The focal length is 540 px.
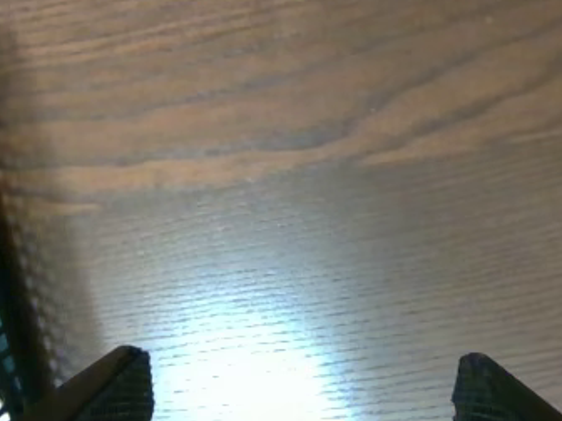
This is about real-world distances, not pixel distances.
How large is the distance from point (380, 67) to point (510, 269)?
12.2 cm

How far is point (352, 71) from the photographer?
0.268 meters

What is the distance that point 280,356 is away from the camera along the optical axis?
298mm

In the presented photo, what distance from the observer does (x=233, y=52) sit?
275 mm

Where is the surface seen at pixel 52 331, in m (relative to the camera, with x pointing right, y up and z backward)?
(-0.129, -0.069, -0.315)

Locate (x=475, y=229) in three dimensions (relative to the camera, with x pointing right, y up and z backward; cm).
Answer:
(9.9, -1.0, -27.2)

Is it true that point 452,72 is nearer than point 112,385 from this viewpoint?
No

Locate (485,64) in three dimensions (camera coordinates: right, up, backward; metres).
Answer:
(0.100, 0.071, -0.258)

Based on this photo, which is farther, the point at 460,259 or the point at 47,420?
the point at 460,259

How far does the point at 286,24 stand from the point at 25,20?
0.139 metres

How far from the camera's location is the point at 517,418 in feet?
0.228

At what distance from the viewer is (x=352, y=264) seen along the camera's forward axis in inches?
11.18

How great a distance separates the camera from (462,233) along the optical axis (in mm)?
273

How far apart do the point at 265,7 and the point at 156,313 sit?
17.3 cm

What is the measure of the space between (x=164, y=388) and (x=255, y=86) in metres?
0.175

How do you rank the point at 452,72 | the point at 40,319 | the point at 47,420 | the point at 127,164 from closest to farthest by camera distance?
the point at 47,420 → the point at 452,72 → the point at 127,164 → the point at 40,319

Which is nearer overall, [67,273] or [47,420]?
[47,420]

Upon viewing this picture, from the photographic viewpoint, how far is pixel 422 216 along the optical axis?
27.5 centimetres

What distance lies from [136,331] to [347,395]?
12.1 cm

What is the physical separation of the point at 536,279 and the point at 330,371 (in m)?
0.118

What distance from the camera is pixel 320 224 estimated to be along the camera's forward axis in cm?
28.3

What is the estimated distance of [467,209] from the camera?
0.889 ft

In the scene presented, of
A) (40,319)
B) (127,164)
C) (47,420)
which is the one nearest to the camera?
(47,420)
